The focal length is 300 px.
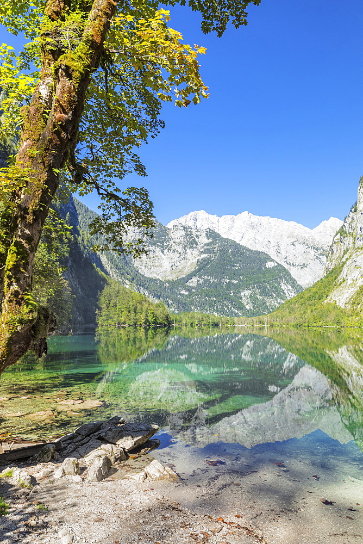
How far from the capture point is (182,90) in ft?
20.9

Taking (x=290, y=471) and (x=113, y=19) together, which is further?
(x=290, y=471)

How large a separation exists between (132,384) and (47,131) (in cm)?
2850

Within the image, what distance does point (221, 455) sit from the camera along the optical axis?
1453 cm

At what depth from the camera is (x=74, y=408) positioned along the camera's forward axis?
20.3 meters

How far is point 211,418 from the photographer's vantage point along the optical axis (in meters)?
21.1

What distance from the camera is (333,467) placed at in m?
14.0

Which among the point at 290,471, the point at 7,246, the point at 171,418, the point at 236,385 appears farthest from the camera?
the point at 236,385

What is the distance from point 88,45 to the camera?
6.43 m

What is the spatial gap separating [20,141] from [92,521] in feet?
30.5

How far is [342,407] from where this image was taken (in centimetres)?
2416

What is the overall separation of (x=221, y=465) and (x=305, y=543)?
5.89 metres

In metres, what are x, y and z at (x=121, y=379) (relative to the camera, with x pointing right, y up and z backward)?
(-6.57, -11.86, -33.19)

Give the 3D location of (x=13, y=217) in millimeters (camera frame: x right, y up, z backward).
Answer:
(-3536, 1141, -6336)

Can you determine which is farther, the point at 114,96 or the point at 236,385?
the point at 236,385

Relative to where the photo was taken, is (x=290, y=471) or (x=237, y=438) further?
(x=237, y=438)

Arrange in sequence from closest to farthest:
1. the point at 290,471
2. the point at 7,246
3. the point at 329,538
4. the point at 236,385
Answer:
the point at 7,246, the point at 329,538, the point at 290,471, the point at 236,385

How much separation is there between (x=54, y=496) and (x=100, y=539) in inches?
101

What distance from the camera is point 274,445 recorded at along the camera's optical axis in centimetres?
1658

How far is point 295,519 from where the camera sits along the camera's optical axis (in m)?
9.04

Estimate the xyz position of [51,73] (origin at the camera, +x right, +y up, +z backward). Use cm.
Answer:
(-288, 441, -667)

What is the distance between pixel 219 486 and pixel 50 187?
37.6 feet

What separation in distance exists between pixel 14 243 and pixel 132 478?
9.37m
